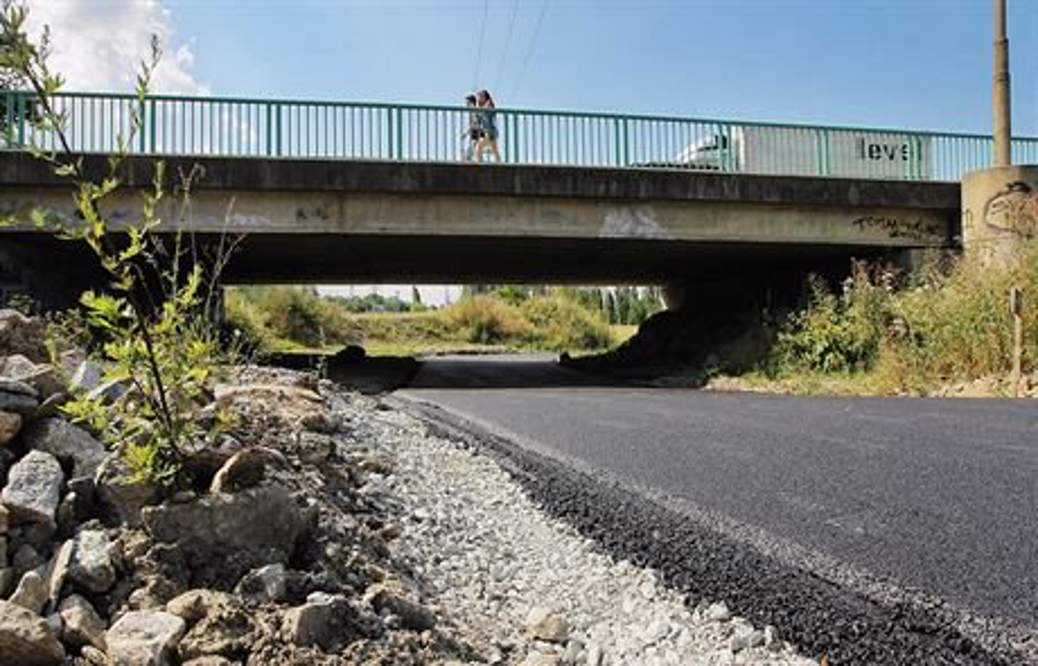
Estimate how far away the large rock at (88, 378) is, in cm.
411.7
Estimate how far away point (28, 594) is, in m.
2.578
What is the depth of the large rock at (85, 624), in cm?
251.6
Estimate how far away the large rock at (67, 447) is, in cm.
330.1
